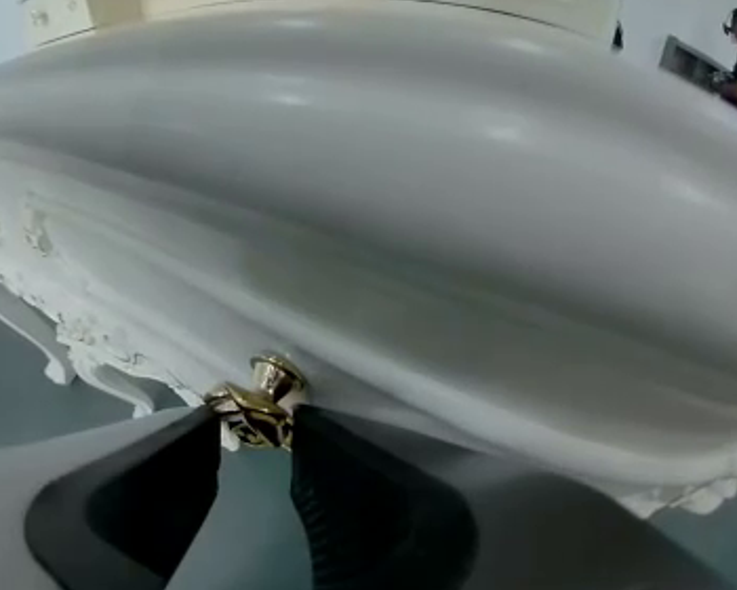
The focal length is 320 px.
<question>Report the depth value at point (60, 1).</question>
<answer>Its depth is about 0.171 m.</answer>
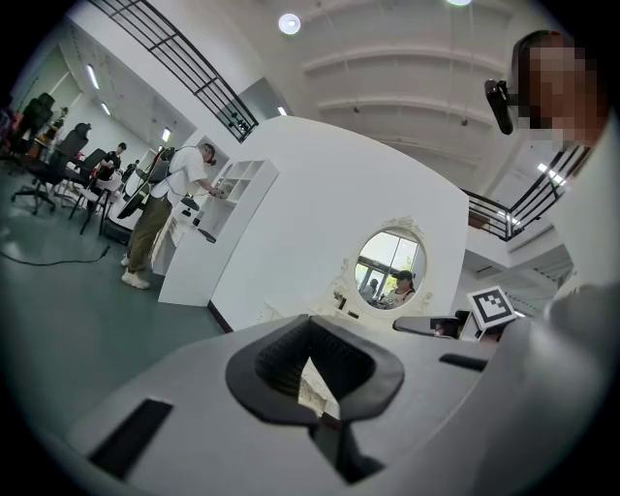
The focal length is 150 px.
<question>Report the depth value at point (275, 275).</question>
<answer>Its depth is about 1.231 m.</answer>
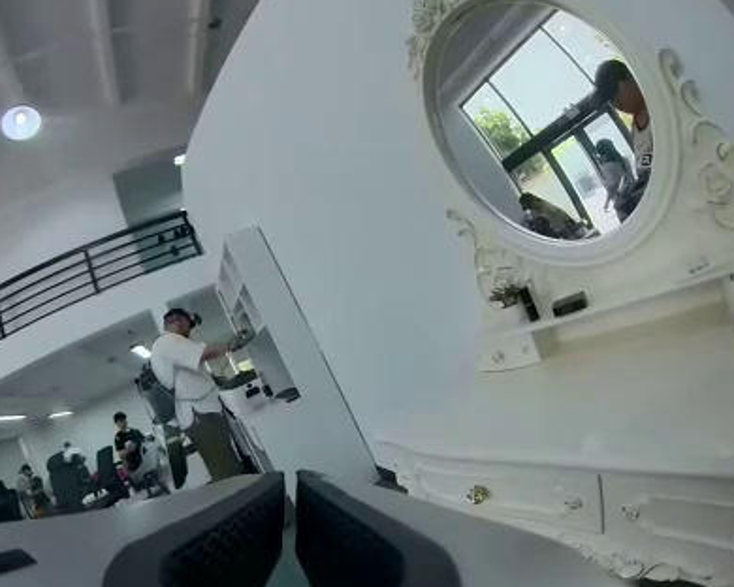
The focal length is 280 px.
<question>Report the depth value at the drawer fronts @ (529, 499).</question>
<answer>Its depth is about 0.361 m.</answer>
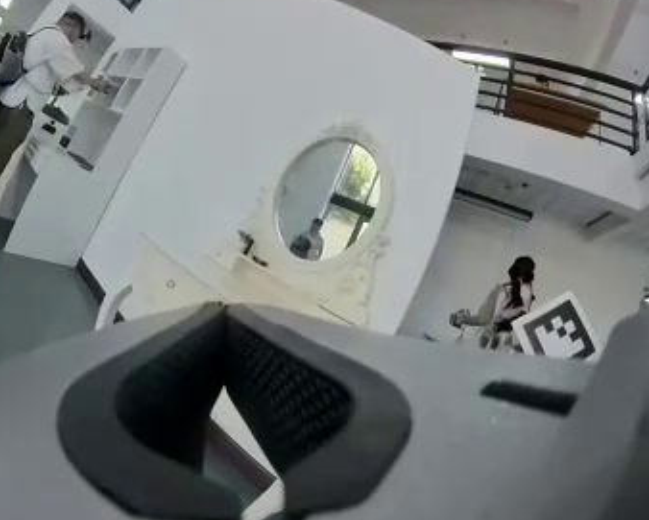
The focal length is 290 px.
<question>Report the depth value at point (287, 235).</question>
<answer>Its depth is about 1.338 m.</answer>
